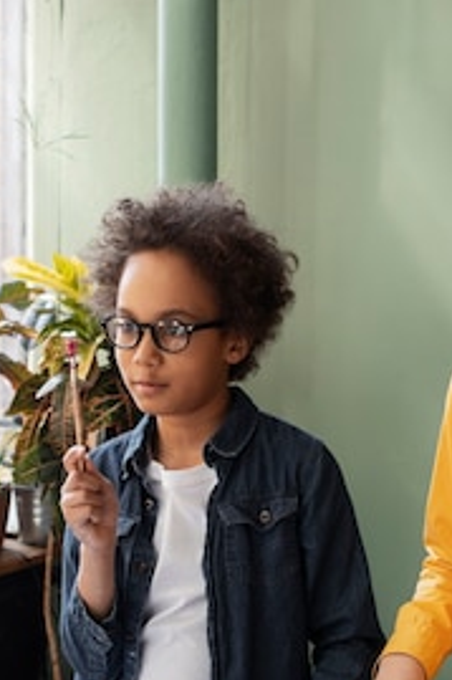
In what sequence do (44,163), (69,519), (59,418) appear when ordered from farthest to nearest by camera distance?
(44,163), (59,418), (69,519)

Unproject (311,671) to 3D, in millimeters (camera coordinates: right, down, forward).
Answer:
(131, 506, 2226)

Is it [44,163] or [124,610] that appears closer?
[124,610]

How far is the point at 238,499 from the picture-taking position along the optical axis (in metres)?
2.16

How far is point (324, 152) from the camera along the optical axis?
3.42 m

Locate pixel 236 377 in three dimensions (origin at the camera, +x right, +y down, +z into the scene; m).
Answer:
(0.02, 0.06, 2.34)

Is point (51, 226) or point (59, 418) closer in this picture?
point (59, 418)

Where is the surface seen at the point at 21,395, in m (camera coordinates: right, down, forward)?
(-0.43, 0.12, 3.11)

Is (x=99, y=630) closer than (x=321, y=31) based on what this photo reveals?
Yes

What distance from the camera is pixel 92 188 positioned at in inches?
142

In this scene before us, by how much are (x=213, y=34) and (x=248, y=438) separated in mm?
1407

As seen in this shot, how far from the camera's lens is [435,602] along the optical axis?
1932 millimetres

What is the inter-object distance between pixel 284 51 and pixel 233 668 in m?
1.76

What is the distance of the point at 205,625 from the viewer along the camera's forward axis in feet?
6.99

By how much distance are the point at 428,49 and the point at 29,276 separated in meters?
0.99

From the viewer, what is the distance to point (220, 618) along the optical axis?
2.12m

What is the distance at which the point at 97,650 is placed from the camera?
6.91 ft

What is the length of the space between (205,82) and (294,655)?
5.24 ft

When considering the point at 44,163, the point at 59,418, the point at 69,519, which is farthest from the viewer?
the point at 44,163

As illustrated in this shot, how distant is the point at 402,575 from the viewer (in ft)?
11.0

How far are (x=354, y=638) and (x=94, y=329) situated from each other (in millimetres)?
1186

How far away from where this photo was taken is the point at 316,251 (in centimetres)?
343

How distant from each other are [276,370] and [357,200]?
0.43m
